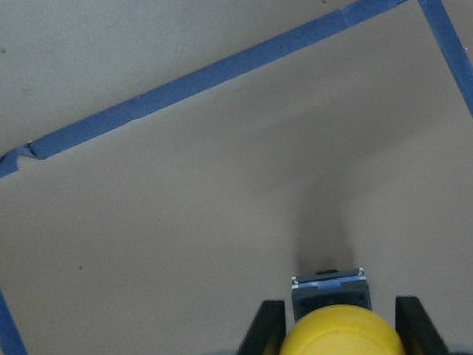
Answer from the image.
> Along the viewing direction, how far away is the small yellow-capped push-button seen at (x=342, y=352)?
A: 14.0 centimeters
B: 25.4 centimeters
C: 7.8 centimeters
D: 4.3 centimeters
A
